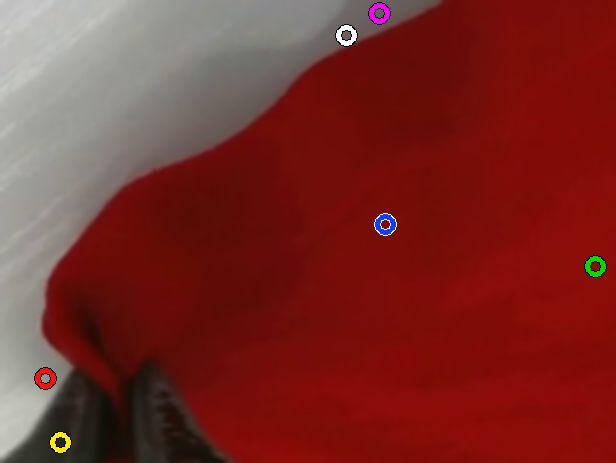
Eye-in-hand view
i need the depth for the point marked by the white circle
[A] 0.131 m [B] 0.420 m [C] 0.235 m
[A]
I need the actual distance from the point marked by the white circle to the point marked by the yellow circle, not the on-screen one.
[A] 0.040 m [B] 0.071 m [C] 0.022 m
[B]
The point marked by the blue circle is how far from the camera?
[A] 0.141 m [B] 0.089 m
[A]
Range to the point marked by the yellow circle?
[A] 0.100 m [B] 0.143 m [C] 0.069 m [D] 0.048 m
[A]
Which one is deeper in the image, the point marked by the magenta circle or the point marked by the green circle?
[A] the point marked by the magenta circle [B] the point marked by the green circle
[B]
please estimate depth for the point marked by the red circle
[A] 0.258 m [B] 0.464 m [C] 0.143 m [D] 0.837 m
[C]
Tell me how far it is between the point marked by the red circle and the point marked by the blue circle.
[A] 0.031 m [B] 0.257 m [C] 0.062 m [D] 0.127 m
[C]
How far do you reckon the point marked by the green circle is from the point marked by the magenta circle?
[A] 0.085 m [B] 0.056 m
[B]
